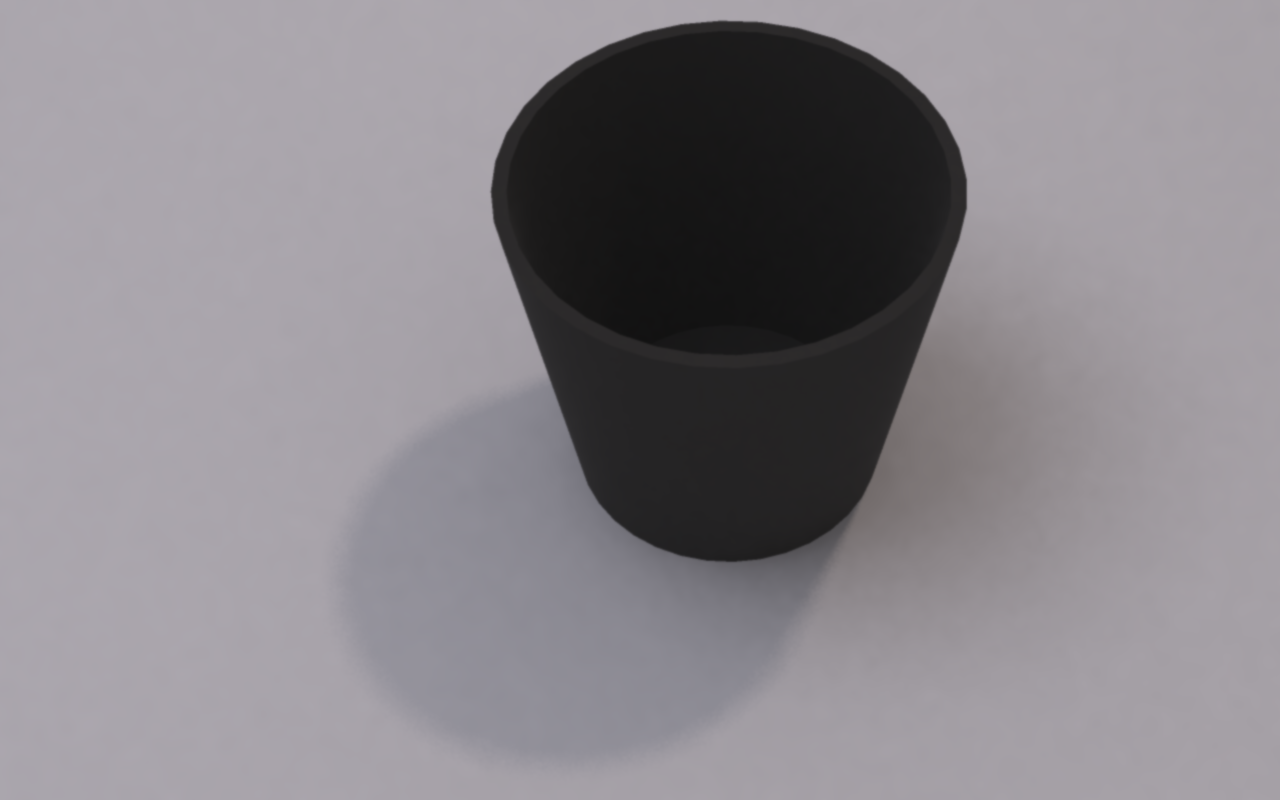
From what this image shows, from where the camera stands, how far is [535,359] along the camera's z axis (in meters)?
0.611

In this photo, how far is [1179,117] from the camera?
0.652 meters

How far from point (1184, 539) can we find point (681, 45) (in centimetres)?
14.4

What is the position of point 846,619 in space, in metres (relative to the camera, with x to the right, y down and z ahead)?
(0.041, 0.044, 0.566)

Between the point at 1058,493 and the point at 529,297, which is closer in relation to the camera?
the point at 529,297

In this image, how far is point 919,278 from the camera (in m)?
0.518

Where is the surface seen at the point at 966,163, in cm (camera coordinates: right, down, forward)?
(7.5, -5.4, 64.5)

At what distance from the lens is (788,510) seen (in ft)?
1.835

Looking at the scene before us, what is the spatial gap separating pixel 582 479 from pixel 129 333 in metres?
0.109

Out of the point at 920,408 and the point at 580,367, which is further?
the point at 920,408

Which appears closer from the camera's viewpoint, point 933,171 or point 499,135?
point 933,171

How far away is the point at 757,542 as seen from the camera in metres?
0.569

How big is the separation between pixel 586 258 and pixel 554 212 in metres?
0.019

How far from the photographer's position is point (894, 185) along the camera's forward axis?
562 mm

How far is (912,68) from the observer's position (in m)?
0.664

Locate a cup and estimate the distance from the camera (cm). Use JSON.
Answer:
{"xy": [729, 254], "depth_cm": 59.7}

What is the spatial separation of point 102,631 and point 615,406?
119 mm

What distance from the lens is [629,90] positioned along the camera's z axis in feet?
1.852
